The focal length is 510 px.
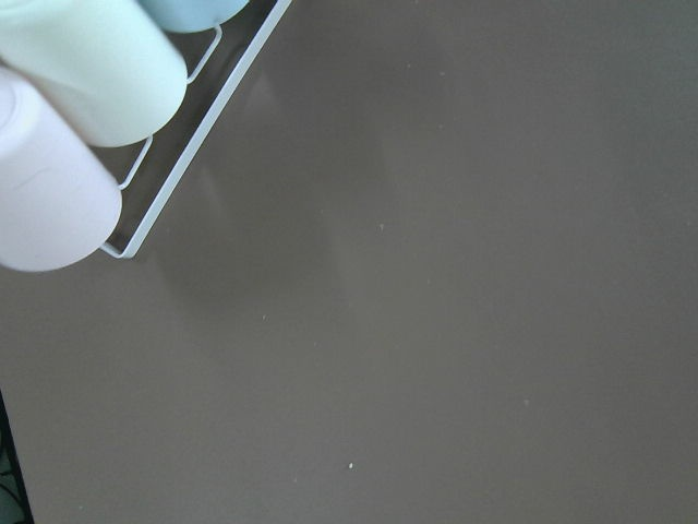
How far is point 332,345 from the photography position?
0.345 metres

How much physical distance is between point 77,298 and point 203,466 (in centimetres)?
15.0

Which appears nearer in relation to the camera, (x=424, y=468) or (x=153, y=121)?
(x=153, y=121)

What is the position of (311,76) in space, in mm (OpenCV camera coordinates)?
(-26, -129, 349)

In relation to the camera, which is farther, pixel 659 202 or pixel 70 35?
pixel 659 202

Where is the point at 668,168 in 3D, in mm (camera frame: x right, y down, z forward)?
(203, -61, 323)

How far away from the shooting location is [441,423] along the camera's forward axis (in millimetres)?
336

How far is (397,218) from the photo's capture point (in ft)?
1.120

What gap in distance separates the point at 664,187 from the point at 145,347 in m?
0.364

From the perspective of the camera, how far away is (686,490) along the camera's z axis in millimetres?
318

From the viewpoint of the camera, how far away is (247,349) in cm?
35.2

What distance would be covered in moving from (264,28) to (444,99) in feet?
0.440

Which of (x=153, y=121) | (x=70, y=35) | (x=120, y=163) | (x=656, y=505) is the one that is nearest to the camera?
(x=70, y=35)

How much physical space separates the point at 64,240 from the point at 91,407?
0.480ft

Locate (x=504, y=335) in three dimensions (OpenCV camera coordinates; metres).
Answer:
(0.101, 0.046, 0.333)

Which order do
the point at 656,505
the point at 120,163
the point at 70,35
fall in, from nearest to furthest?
1. the point at 70,35
2. the point at 656,505
3. the point at 120,163

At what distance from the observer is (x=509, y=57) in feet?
1.098

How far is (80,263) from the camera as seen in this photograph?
14.43 inches

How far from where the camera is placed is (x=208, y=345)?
0.355m

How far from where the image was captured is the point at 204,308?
355 millimetres

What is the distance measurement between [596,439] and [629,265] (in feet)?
0.372

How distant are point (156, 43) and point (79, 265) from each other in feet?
0.619
